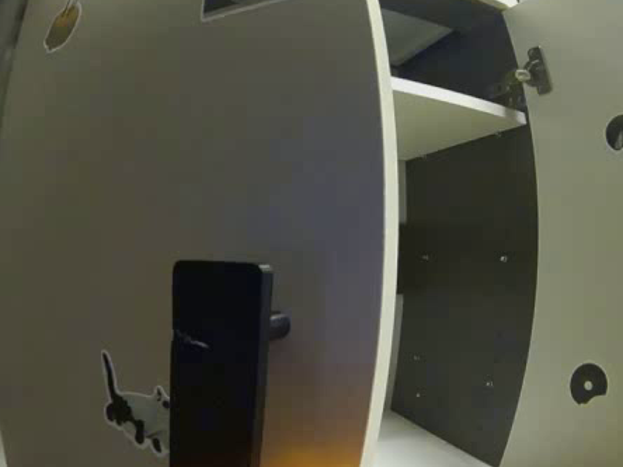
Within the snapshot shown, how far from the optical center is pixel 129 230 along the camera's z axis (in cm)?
12.0

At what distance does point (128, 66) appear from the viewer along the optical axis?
13.0 centimetres

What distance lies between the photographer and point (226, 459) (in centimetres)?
8.8

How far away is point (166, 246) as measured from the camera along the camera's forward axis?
0.391ft

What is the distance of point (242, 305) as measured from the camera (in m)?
0.094
